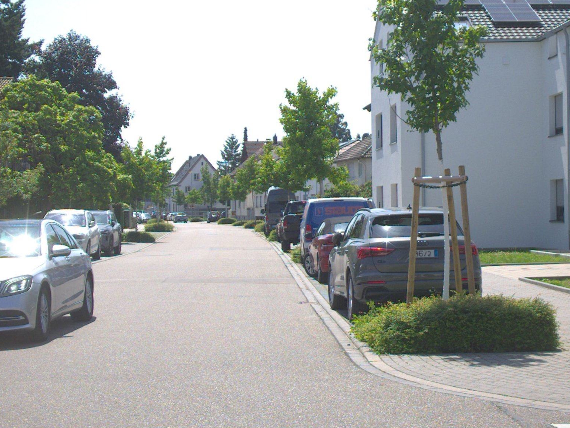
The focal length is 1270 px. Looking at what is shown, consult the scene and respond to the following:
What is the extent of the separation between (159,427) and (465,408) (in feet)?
8.23

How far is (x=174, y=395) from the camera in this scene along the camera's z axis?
1064cm

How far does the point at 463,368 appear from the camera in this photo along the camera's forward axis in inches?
491

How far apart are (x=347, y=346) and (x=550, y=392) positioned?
436 cm

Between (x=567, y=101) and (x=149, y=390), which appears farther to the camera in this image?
(x=567, y=101)

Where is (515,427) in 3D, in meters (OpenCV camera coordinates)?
(1.63, 1.50, 9.02)

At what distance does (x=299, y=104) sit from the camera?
3896cm

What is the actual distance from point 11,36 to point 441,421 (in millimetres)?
74048

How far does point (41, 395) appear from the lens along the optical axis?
34.8ft

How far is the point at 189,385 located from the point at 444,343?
3365 millimetres

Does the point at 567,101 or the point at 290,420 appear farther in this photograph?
the point at 567,101

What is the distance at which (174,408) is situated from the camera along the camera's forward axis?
9.87 meters

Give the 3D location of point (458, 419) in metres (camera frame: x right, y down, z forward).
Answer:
(1.27, 1.49, 9.29)

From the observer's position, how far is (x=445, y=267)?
16.9 meters

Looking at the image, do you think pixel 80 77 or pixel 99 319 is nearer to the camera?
pixel 99 319

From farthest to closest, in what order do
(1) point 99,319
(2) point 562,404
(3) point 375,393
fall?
(1) point 99,319 > (3) point 375,393 > (2) point 562,404

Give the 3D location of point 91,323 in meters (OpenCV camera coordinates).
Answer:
(-2.77, 1.57, 18.18)

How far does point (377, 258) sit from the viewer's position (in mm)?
17048

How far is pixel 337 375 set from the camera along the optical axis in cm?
1212

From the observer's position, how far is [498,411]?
972cm

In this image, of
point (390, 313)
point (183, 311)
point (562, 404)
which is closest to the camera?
point (562, 404)

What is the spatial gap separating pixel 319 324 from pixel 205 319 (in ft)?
5.80

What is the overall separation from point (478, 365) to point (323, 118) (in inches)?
1044
